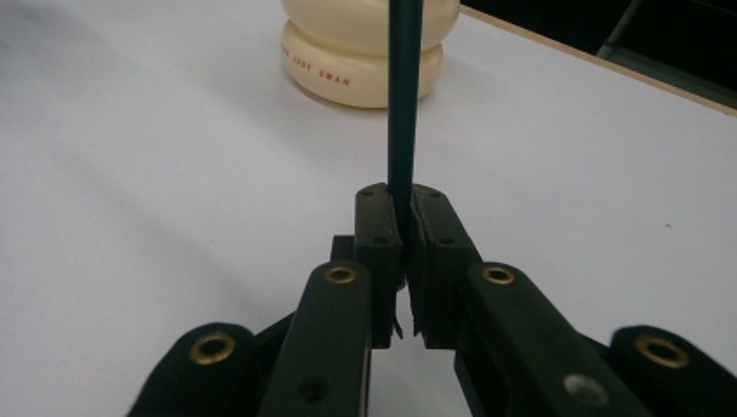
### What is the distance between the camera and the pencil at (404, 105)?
Approximately 7.6 cm.

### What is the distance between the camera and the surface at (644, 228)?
Approximately 18.3 cm.

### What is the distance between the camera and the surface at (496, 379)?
Approximately 6.1 cm.

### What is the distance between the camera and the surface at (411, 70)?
Approximately 7.4 cm.

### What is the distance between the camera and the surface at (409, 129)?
Approximately 7.8 cm.

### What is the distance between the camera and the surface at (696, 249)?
Approximately 17.8 cm.

